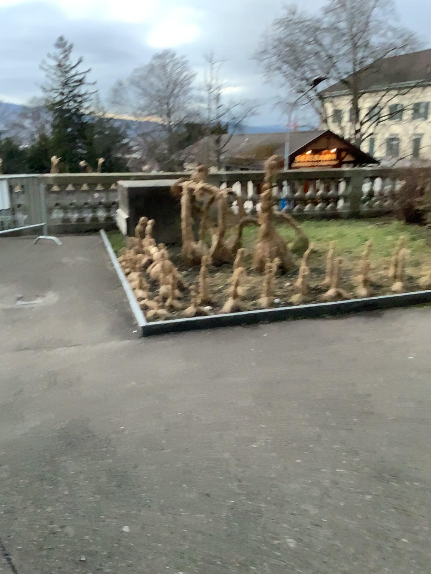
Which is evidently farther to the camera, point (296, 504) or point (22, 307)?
point (22, 307)

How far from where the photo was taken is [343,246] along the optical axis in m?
4.98

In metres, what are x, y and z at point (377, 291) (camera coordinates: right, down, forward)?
(1.62, 0.11, 4.76)

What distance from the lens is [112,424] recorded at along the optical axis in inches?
103

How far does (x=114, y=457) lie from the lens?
2318mm

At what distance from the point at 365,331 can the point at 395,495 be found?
1.92m

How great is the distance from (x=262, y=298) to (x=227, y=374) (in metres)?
1.48

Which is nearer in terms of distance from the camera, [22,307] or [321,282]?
[22,307]

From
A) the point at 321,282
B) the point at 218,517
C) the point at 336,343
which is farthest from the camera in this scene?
the point at 321,282

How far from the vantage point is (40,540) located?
1823 millimetres

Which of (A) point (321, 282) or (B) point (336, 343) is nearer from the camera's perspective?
(B) point (336, 343)

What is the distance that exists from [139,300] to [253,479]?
258 centimetres

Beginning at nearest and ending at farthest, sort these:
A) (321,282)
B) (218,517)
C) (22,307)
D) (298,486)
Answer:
(218,517), (298,486), (22,307), (321,282)

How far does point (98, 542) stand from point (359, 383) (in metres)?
1.86

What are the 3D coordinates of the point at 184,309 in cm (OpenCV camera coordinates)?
(-27, 26, 428)

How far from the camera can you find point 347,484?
6.98 feet

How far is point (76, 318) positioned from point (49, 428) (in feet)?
5.81

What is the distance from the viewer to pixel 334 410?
2730 mm

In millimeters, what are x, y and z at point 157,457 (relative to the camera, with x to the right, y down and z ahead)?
(-279, 860, 2322)

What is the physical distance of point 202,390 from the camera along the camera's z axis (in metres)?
2.98

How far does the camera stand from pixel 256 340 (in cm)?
373

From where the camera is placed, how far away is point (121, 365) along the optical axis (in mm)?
3312

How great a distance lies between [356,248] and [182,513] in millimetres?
3597
